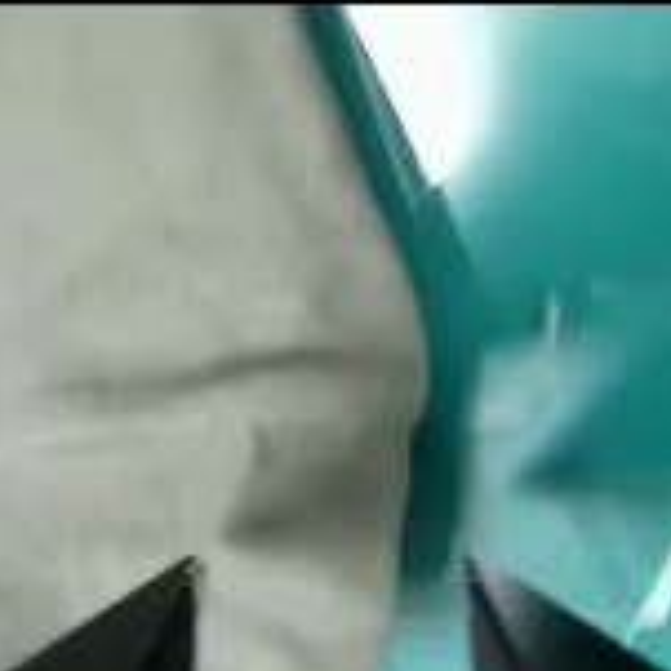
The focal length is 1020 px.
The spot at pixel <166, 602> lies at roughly 14.2 centimetres from the camera.
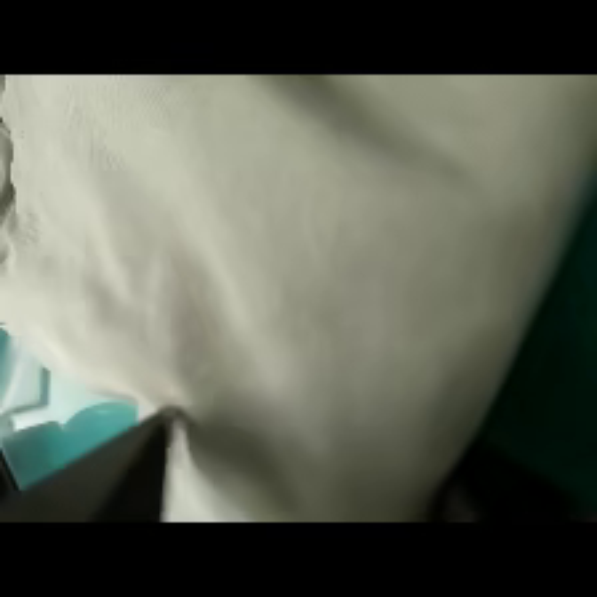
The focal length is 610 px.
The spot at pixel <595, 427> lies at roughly 9.0 centimetres from the camera.
